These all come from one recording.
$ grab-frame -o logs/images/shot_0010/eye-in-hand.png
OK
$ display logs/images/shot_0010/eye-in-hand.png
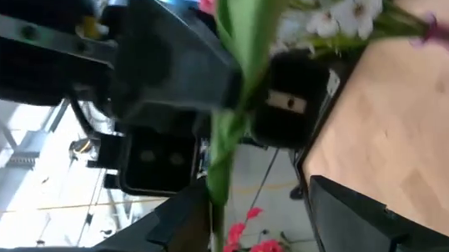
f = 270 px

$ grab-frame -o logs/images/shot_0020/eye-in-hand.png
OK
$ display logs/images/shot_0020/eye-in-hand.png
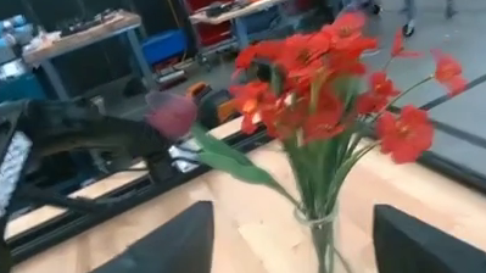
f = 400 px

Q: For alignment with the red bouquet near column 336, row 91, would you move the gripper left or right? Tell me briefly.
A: Right, judging by the image.
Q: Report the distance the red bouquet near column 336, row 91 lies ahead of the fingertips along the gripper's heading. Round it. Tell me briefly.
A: Around 20 centimetres forward.
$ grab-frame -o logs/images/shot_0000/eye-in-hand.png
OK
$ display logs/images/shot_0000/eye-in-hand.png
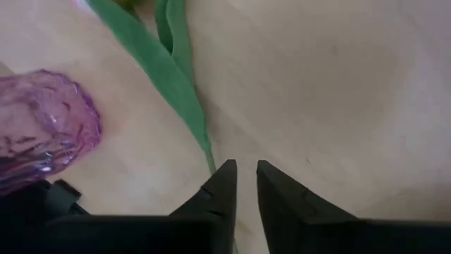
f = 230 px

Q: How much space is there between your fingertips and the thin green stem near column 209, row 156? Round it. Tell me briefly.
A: roughly 5 centimetres
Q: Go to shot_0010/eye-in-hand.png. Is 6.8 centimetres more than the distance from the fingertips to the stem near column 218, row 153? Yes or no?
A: Yes
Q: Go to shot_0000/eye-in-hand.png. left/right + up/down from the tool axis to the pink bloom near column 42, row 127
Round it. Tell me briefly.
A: Adjust 13 centimetres left and 1 centimetre up.
